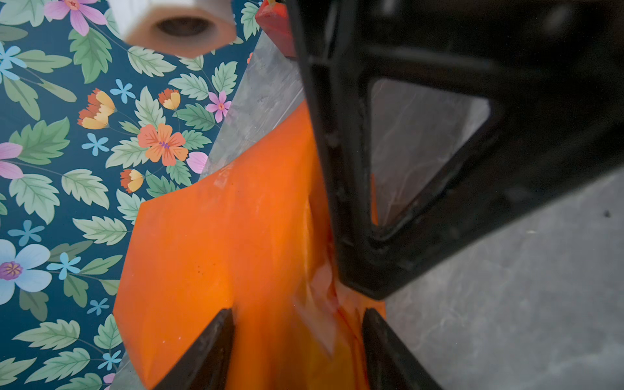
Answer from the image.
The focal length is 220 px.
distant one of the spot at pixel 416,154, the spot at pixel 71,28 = The spot at pixel 71,28
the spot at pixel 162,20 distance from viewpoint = 6.9 cm
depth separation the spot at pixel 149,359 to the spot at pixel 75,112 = 20.8 cm
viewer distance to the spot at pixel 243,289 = 9.6 cm
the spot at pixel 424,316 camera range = 11.3 cm
